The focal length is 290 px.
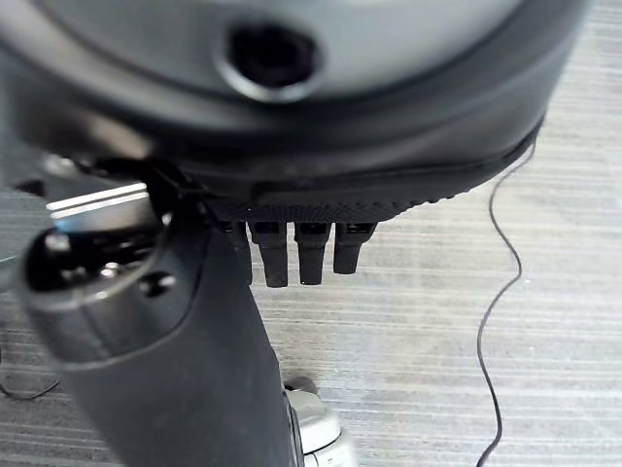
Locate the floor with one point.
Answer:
(418, 341)

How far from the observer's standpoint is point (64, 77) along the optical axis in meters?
0.047

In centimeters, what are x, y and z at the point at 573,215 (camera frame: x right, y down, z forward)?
(66.5, -7.1, 73.8)

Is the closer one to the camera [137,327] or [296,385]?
[137,327]

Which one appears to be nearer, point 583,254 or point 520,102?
point 520,102

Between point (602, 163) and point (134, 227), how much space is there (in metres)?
1.086

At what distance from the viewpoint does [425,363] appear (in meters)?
0.658

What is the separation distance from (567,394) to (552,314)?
0.551ft

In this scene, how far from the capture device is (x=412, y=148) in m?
0.065

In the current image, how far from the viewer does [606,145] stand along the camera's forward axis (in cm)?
76.3

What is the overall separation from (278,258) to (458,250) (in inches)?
26.82

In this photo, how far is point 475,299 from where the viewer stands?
68.4cm

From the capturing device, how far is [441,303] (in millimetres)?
683

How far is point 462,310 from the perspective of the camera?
67.7 centimetres

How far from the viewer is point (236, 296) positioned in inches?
2.73

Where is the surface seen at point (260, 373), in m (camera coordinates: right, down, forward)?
(-0.012, 0.032, 0.073)

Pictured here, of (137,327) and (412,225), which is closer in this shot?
(137,327)

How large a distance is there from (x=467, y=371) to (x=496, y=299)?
17.7cm
